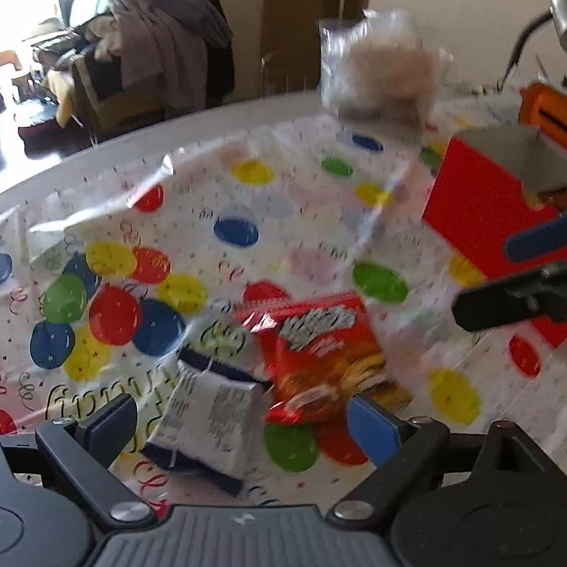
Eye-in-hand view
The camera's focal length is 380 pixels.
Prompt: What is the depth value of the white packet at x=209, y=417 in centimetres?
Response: Its depth is about 22.7 cm.

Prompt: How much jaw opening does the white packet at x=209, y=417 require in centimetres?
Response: It's about 6.2 cm across.

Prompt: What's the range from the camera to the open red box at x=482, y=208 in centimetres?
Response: Its depth is about 30.5 cm.

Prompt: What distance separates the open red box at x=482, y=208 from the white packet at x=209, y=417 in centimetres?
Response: Close to 30.8 cm.

